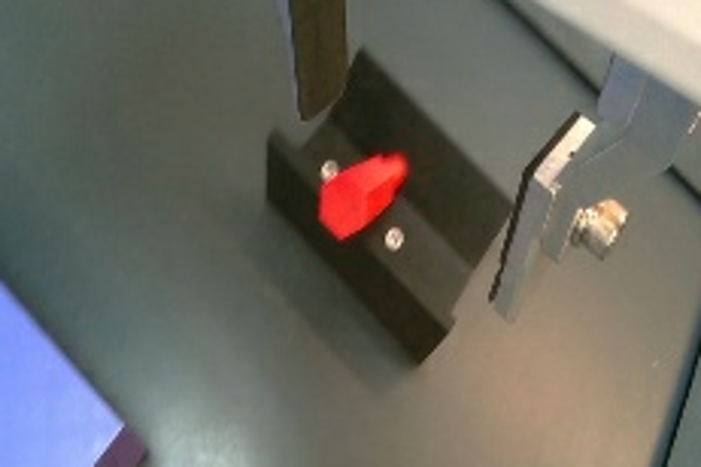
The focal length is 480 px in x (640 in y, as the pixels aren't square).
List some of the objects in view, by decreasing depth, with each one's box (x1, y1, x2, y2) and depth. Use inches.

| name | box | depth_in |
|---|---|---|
| black metal bracket | [267, 52, 513, 361] | 11.3 |
| red plastic piece | [319, 155, 410, 240] | 8.0 |

